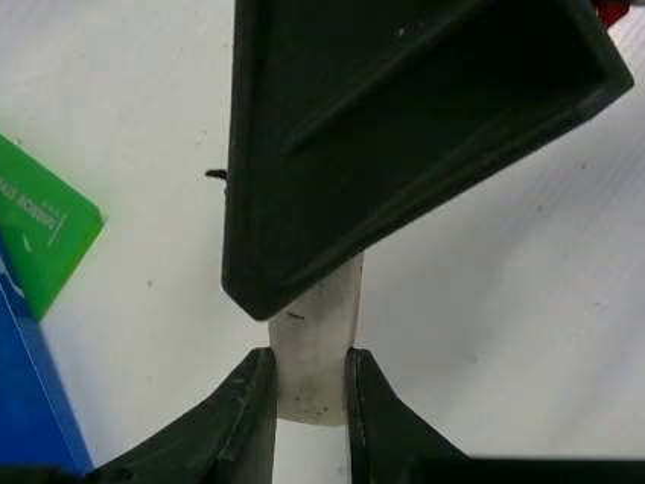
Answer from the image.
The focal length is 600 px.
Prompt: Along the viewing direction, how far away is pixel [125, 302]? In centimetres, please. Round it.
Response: It's about 35 centimetres away.

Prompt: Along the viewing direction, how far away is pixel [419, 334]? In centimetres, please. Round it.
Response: It's about 31 centimetres away.

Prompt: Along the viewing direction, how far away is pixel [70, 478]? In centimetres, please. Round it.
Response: It's about 4 centimetres away.

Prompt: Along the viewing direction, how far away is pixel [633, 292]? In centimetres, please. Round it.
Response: It's about 29 centimetres away.

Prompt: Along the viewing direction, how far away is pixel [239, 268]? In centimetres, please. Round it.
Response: It's about 11 centimetres away.

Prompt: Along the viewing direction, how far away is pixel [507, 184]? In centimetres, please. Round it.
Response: It's about 31 centimetres away.

